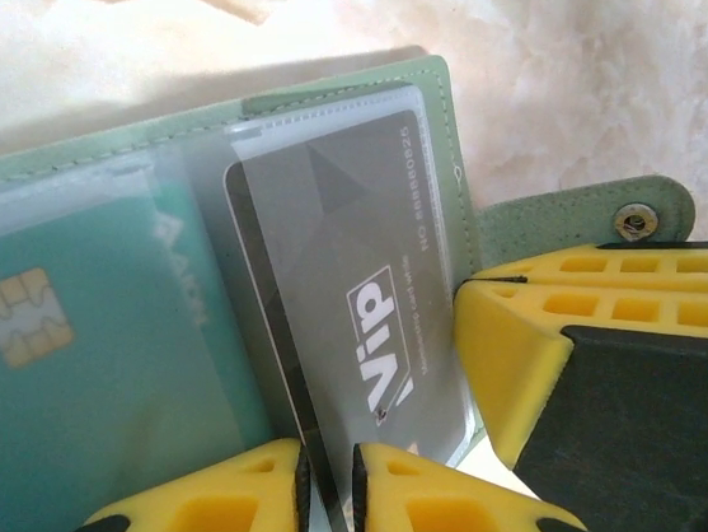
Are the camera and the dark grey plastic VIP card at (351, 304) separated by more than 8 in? No
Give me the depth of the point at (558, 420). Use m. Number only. 0.098
